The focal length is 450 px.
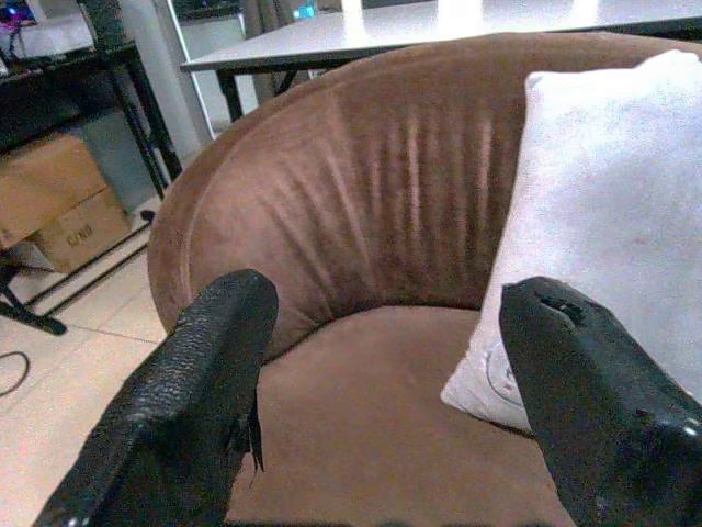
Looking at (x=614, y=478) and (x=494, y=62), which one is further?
(x=494, y=62)

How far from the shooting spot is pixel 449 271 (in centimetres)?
67.8

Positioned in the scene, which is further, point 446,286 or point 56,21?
point 56,21

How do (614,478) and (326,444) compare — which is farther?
(326,444)

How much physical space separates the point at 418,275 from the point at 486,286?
0.334ft

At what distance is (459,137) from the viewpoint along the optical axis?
2.061ft

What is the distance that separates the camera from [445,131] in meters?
0.633

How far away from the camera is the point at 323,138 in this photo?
0.657 metres

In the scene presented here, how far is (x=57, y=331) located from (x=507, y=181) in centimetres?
139.1

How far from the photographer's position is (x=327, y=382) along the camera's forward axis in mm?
600

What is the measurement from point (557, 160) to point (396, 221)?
25.9cm

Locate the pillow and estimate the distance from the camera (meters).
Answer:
(603, 210), 0.417 meters

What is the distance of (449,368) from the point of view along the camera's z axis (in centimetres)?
58.9

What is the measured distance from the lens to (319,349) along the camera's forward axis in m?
0.671

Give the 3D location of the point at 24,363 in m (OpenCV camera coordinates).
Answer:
(-0.956, 0.292, 1.290)

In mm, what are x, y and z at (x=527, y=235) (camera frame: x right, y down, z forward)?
(178, -28, 467)

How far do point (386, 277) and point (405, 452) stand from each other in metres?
0.287

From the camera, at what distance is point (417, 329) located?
673 millimetres
